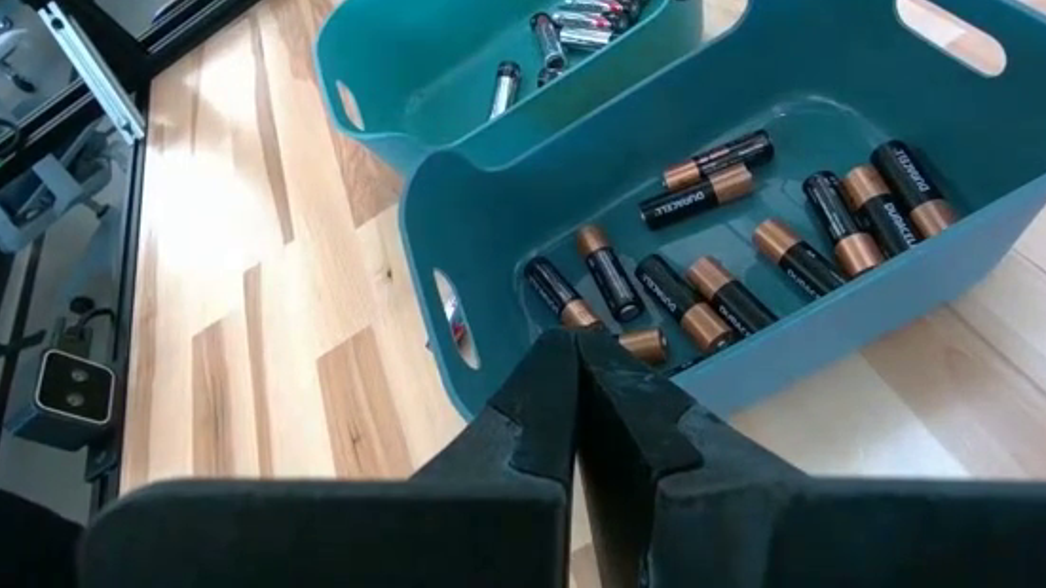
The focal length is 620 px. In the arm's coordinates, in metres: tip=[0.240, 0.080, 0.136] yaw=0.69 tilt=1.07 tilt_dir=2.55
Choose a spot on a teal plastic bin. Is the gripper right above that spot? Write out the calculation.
Teal plastic bin: at (819, 73)
Going straight down, the gripper lands at: (727, 528)
Gap right in the picture ~ 0.080 m
Gap up in the picture ~ 0.175 m
Picture right, in the arm's axes = (cos(yaw), sin(yaw)) = (cos(0.69), sin(0.69)) = (0.771, 0.637)
Picture up, in the arm's axes = (-sin(yaw), cos(yaw)) = (-0.637, 0.771)
Move = gap right * picture right + gap up * picture up = 0.080 * (0.771, 0.637) + 0.175 * (-0.637, 0.771) = (-0.050, 0.186) m
New position = tip + move = (0.240, 0.080) + (-0.050, 0.186) = (0.190, 0.266) m
Length of the move = sqrt((-0.050)**2 + 0.186**2) = 0.193 m
Lined up (within 0.02 m)? 0.193 >= 0.02, so no
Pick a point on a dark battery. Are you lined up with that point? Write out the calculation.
Dark battery: at (811, 272)
Going straight down, the gripper lands at: (727, 528)
Gap right in the picture ~ 0.050 m
Gap up in the picture ~ 0.083 m
Picture right, in the arm's axes = (cos(yaw), sin(yaw)) = (cos(0.69), sin(0.69)) = (0.771, 0.637)
Picture up, in the arm's axes = (-sin(yaw), cos(yaw)) = (-0.637, 0.771)
Move = gap right * picture right + gap up * picture up = 0.050 * (0.771, 0.637) + 0.083 * (-0.637, 0.771) = (-0.014, 0.096) m
New position = tip + move = (0.240, 0.080) + (-0.014, 0.096) = (0.226, 0.176) m
Length of the move = sqrt((-0.014)**2 + 0.096**2) = 0.097 m
Lined up (within 0.02 m)? 0.097 >= 0.02, so no
